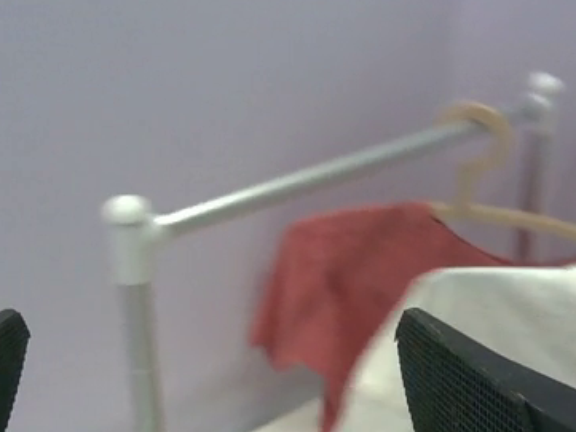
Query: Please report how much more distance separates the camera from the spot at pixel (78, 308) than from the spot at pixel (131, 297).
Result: 23.1 centimetres
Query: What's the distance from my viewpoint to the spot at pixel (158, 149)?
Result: 68.8 centimetres
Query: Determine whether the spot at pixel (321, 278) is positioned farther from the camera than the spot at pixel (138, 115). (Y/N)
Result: Y
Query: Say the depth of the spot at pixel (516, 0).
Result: 84.4 centimetres
